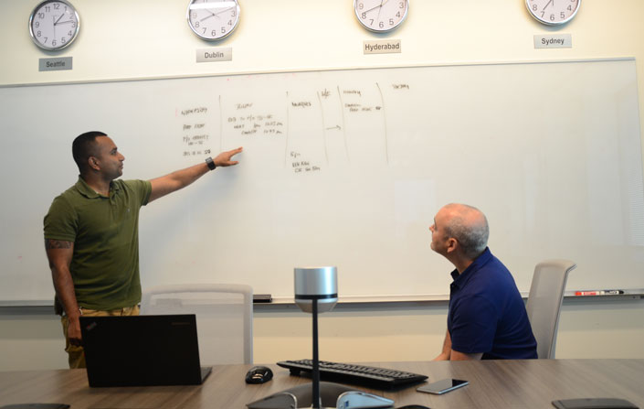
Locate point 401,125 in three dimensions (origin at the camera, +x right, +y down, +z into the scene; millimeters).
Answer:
(477, -471, 3131)

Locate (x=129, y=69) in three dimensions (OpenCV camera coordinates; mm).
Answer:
(-1208, -842, 3271)

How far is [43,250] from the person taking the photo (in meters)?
3.23

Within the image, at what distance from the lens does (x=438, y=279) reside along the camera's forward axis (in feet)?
10.1

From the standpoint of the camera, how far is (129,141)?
3.24 metres

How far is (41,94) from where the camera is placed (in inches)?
130

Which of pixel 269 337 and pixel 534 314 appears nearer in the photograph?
pixel 534 314

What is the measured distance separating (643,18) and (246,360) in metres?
3.00

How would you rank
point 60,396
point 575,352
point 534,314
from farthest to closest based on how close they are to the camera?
point 575,352, point 534,314, point 60,396

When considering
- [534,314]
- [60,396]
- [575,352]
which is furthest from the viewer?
[575,352]

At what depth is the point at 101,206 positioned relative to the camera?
8.87 feet

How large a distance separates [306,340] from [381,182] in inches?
40.9

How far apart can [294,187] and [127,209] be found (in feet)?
3.13

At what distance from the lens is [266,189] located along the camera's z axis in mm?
3158

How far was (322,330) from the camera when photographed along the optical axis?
10.1ft

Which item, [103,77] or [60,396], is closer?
[60,396]

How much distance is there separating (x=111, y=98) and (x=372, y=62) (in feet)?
5.36

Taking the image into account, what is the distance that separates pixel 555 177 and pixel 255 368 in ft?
7.49

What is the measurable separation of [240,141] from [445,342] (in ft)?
5.57

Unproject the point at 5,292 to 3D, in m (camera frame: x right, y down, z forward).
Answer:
(-1.96, 0.54, 3.23)

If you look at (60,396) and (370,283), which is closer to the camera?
(60,396)

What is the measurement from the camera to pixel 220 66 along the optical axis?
3.23 metres

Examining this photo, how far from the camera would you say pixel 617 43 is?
3.11 metres
